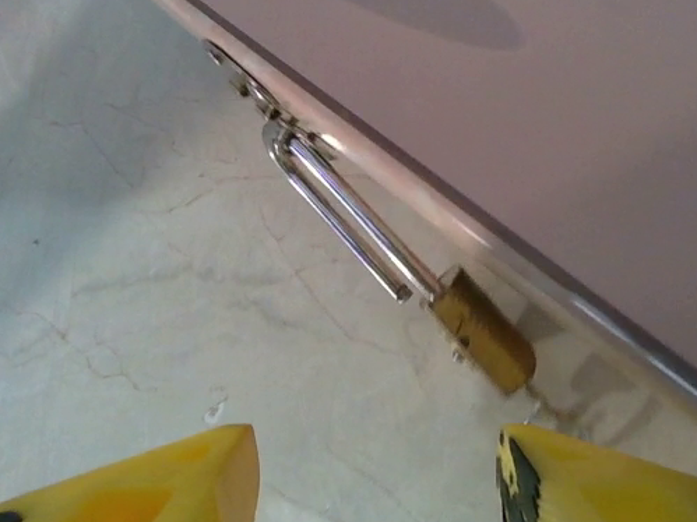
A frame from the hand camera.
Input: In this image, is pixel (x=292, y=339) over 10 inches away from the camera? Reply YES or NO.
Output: NO
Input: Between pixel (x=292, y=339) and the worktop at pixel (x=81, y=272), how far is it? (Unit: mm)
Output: ~114 millimeters
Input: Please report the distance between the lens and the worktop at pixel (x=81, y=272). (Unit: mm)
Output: ~234 millimeters
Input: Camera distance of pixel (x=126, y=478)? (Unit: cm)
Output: ~7.4 centimeters
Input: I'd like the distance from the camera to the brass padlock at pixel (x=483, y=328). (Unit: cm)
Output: ~11.5 centimeters
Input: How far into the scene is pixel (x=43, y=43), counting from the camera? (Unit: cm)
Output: ~30.2 centimeters
